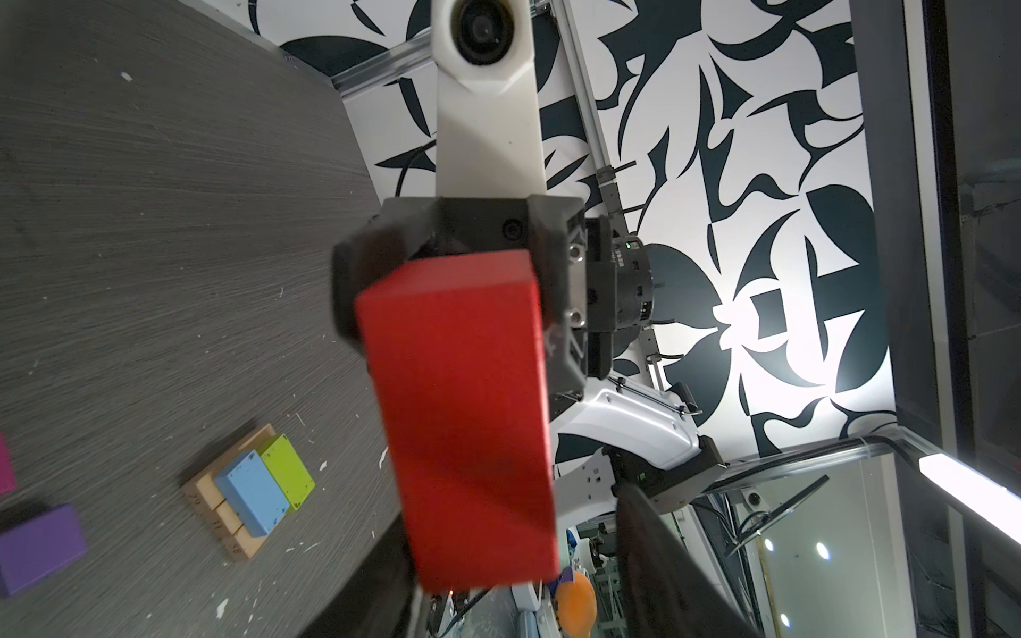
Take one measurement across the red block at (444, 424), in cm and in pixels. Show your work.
Physical span: about 2.8 cm
Endpoints: (386, 432), (547, 411)
Apparent span = sqrt((547 - 386)^2 + (432 - 411)^2) = 162 px
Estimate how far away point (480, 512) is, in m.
0.066
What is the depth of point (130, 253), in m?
0.279
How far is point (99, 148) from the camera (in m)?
0.279
